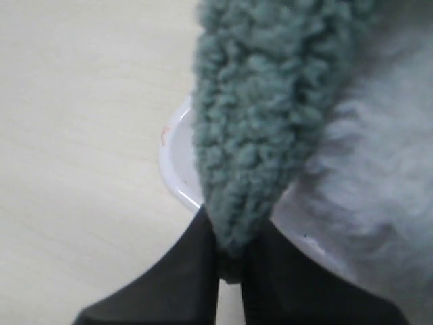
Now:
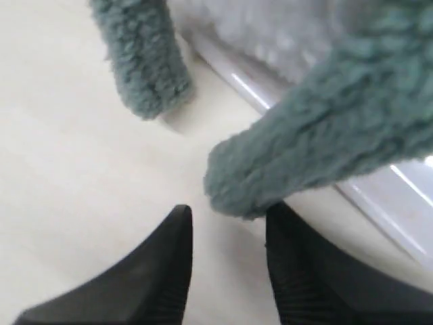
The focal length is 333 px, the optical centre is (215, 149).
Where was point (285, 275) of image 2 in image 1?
on the gripper
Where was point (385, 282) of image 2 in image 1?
on the gripper
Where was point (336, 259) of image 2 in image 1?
on the gripper
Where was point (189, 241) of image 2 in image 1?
on the gripper
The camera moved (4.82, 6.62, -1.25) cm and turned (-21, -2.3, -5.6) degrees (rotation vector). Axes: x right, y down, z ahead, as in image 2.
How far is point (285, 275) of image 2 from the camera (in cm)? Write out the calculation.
Match in image 1: it moves with the camera, so can't triangulate
Estimated depth ≈ 9.4 cm
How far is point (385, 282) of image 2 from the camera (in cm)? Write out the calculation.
Match in image 1: it moves with the camera, so can't triangulate
Estimated depth ≈ 6.5 cm
